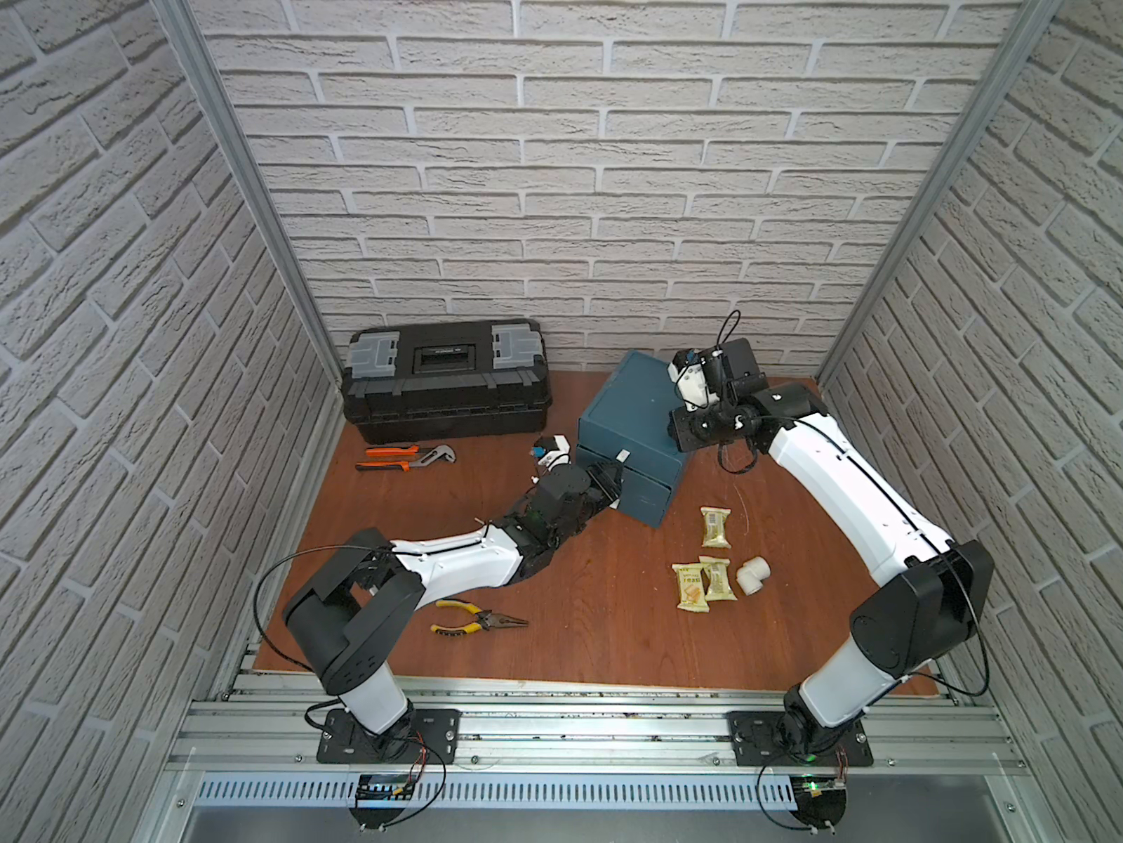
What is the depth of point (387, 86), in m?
0.79
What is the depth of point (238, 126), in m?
0.83
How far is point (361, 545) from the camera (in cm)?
48.8
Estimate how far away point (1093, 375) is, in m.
0.63
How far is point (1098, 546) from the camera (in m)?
0.63
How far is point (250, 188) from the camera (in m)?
0.89
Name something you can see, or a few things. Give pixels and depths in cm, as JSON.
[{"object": "black plastic toolbox", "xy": [464, 379], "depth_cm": 98.8}]
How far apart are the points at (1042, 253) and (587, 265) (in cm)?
70.5
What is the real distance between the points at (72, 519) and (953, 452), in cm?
125.5
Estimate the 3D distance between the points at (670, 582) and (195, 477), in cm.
79.5
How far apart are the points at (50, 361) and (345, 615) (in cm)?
43.0
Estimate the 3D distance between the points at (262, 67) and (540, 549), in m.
0.83
